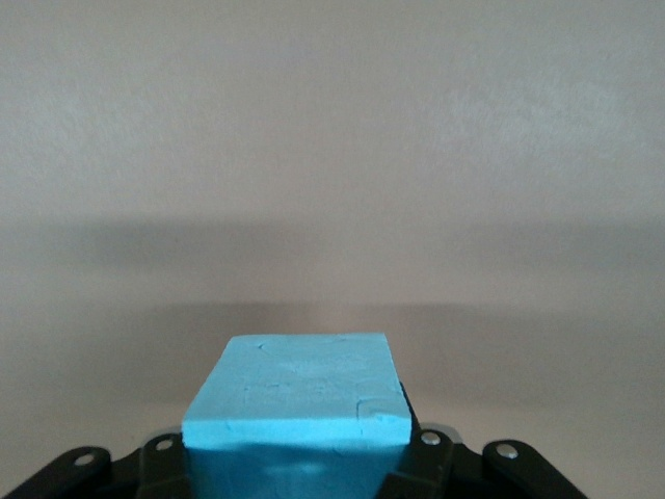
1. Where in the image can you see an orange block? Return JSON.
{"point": null}
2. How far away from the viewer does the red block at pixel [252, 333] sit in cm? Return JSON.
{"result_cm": null}
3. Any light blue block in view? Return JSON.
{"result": true}
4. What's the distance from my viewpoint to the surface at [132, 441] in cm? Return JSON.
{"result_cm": 28.3}
